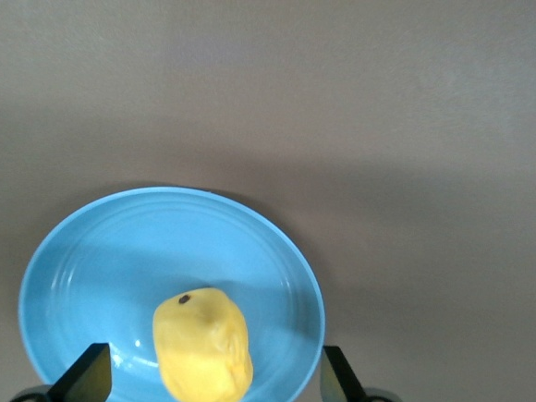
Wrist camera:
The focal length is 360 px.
Is the tool tip left of the potato at [203, 350]?

no

Figure out the distance from the fingertips to the light-blue plate at [65, 267]. (Unit: metres)

I'd put it at 0.129 m.

Teleop check — nudging the hand 0.018 m forward, would it still be short of the potato at [203, 350]?

yes

